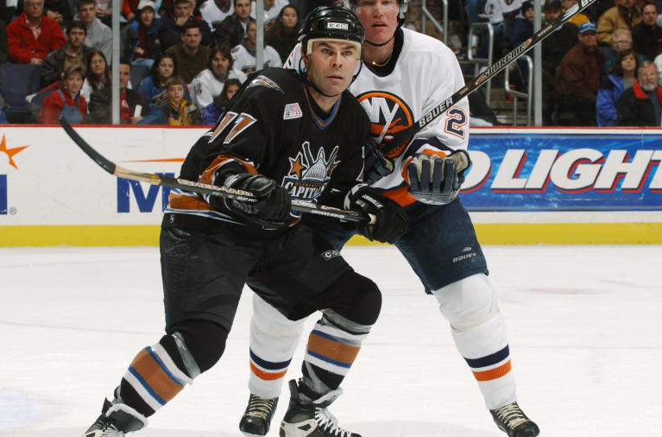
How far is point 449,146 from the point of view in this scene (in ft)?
17.2

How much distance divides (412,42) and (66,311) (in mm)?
3738

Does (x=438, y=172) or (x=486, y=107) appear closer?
(x=438, y=172)

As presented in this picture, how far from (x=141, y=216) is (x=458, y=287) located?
29.0 feet

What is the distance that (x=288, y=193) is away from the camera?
446cm

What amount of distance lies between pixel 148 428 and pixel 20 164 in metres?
8.49

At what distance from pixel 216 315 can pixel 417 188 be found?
75cm

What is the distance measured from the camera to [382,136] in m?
5.30

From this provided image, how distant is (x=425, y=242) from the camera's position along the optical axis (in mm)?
5230

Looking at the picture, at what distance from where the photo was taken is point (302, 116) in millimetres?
4705

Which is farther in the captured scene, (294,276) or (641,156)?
(641,156)

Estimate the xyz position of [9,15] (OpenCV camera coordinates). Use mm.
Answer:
(-2182, -1375, 14309)

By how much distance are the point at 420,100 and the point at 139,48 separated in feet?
30.0

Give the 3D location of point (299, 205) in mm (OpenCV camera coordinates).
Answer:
(-72, -30, 4758)

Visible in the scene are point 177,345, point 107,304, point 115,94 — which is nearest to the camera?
point 177,345

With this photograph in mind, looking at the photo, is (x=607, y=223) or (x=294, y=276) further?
(x=607, y=223)

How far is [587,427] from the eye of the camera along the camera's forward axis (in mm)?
5284

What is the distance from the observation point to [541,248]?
14.0 m

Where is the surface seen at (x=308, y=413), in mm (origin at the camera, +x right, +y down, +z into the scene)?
(-54, 470, 5095)

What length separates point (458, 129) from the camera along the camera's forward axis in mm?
5325

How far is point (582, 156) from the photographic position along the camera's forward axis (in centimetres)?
1450

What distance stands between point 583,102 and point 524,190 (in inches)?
33.5

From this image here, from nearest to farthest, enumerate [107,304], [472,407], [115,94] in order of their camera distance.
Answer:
[472,407] < [107,304] < [115,94]
